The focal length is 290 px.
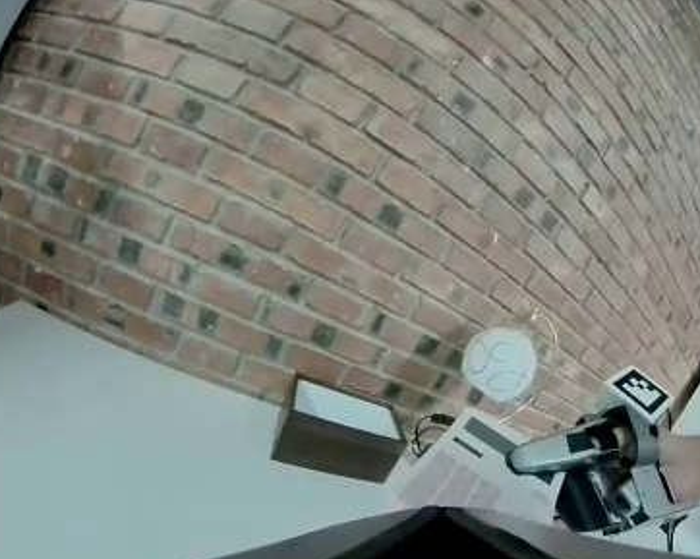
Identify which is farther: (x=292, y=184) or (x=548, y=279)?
(x=548, y=279)

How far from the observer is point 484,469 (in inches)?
7.38

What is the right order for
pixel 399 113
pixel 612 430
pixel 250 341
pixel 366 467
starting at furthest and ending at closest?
pixel 250 341 → pixel 399 113 → pixel 366 467 → pixel 612 430

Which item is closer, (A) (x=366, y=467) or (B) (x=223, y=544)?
(B) (x=223, y=544)

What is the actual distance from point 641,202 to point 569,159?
27.6 centimetres

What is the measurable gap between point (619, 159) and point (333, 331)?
754 mm

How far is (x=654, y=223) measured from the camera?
0.542 m

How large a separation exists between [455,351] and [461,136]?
41.1 cm

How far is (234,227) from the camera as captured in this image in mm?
495

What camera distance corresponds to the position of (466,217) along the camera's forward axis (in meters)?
0.518

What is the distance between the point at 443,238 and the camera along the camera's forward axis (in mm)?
522

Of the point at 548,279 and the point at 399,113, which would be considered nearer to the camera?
the point at 399,113

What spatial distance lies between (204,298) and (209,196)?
0.163 metres

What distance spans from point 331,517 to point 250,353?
12.31 inches

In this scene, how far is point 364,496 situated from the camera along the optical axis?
0.387 m

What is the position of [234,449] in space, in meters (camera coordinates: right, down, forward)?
(-0.185, 0.237, 0.393)

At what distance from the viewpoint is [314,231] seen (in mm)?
505

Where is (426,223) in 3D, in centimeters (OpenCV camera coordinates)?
(12.9, -10.2, 51.6)

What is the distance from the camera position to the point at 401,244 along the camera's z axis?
51.9 centimetres

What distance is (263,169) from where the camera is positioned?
484 millimetres

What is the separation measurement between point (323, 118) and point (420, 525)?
529 mm

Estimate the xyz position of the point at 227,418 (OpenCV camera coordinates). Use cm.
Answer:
(-21.5, 21.5, 45.6)

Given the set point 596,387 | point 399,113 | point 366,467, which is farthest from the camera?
point 596,387
